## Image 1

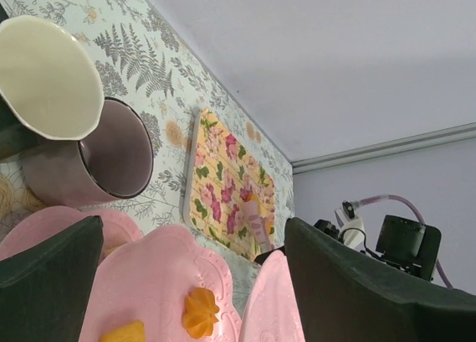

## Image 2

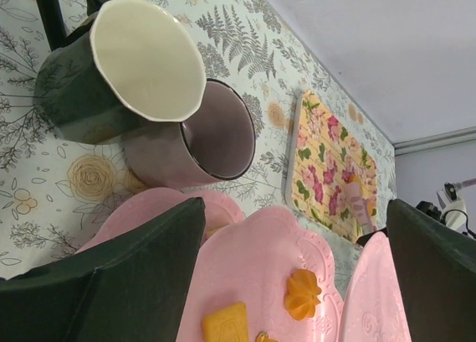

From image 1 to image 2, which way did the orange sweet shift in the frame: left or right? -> right
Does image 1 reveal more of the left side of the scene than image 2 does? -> no
